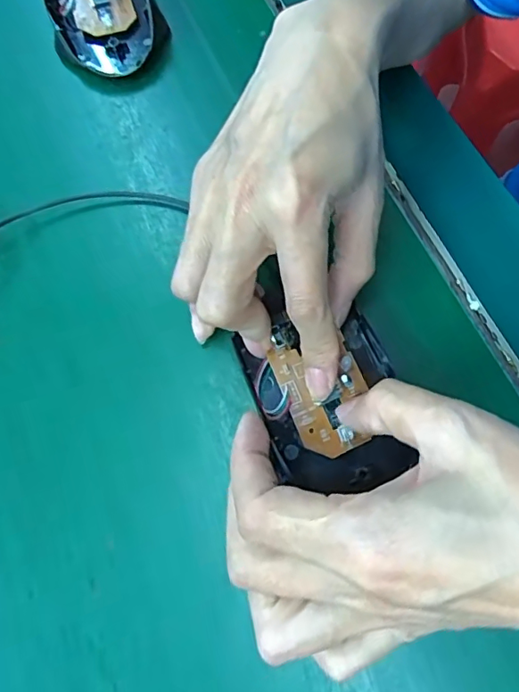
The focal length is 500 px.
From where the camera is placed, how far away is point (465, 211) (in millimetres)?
247

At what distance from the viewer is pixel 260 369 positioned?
0.240 m

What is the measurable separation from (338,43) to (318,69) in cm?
1.7

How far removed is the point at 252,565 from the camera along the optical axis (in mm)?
188

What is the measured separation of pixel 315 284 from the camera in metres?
0.191

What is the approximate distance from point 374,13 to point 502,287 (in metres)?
0.145

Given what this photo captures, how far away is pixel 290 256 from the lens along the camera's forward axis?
0.186 m

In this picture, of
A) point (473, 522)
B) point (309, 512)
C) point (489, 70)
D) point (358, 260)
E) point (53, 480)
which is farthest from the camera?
point (489, 70)

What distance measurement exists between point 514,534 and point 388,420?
5.5cm

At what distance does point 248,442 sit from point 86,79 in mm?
247

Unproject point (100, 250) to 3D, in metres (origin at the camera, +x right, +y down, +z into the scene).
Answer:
(-0.079, -0.052, 0.272)

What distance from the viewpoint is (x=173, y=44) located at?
1.010 ft

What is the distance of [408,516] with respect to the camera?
15.4cm

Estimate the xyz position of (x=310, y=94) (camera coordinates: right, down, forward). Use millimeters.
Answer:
(20, -100, 184)

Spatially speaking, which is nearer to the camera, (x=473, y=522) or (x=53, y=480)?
(x=473, y=522)

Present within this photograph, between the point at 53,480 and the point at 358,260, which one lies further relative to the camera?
the point at 53,480

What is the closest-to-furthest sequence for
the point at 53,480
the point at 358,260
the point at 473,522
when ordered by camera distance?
the point at 473,522, the point at 358,260, the point at 53,480

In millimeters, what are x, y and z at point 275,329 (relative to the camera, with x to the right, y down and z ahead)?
(9, -9, 226)

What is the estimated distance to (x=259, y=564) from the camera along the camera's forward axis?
0.187 meters

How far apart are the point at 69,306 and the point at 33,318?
1.6cm

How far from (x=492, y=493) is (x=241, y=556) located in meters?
0.089

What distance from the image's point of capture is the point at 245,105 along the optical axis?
20.2cm

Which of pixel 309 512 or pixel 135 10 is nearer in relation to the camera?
pixel 309 512
